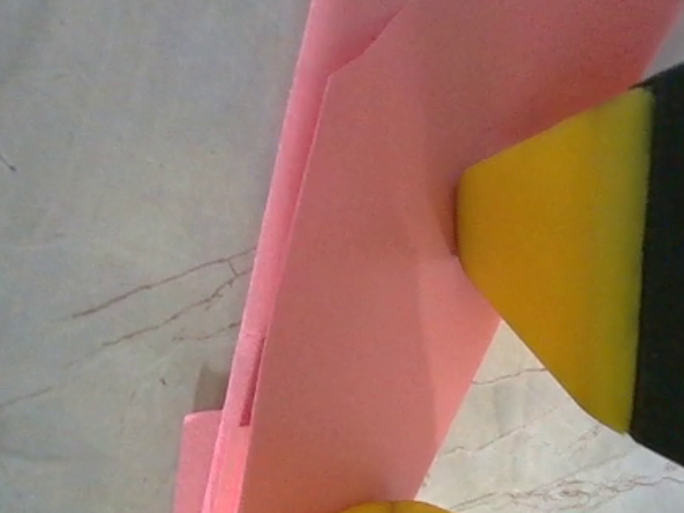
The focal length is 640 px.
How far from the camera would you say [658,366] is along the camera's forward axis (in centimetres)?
5.8

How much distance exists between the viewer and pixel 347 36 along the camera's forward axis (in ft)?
0.260

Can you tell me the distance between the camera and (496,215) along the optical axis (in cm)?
8.0

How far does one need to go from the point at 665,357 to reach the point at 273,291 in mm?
45

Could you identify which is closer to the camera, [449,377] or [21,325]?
[21,325]

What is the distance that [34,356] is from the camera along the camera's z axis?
0.066 metres

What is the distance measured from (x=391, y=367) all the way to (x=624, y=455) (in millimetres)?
77

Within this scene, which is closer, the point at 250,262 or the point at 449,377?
the point at 250,262

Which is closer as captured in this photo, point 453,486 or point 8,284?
point 8,284

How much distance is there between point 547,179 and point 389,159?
0.023 metres

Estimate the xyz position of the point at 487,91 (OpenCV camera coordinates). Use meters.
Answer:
(0.021, -0.024, 0.092)

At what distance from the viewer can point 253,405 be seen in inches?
3.17

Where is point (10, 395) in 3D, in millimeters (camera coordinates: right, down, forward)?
(-33, 14, 65)

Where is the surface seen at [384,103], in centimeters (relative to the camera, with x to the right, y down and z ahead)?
(0.6, -2.0, 8.3)

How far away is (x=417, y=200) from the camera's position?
88 mm

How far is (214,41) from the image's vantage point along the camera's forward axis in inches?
2.80

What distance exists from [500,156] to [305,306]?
0.031 metres

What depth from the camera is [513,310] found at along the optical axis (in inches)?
3.08

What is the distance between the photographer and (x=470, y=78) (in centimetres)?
9.0

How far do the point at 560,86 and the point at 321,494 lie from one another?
0.236ft

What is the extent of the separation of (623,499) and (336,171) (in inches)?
4.35
